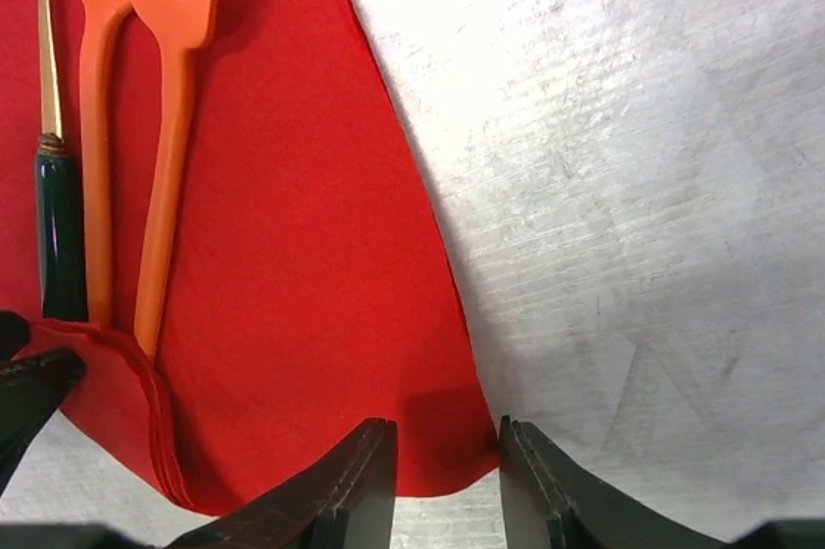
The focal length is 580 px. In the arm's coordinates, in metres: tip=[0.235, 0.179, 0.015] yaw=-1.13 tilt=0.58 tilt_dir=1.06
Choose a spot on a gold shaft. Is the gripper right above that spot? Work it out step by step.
Gold shaft: at (53, 126)
Going straight down, the gripper lands at: (453, 404)
Gap right in the picture ~ -0.123 m
Gap up in the picture ~ 0.069 m
Picture right, in the arm's axes = (cos(yaw), sin(yaw)) = (cos(-1.13), sin(-1.13)) = (0.427, -0.904)
Picture up, in the arm's axes = (-sin(yaw), cos(yaw)) = (0.904, 0.427)
Move = gap right * picture right + gap up * picture up = -0.123 * (0.427, -0.904) + 0.069 * (0.904, 0.427) = (0.010, 0.141) m
Goal = tip + move = (0.235, 0.179) + (0.010, 0.141) = (0.245, 0.320) m
Length of the move = sqrt(0.010**2 + 0.141**2) = 0.141 m
Lined up (within 0.02 m)? 0.141 >= 0.02, so no
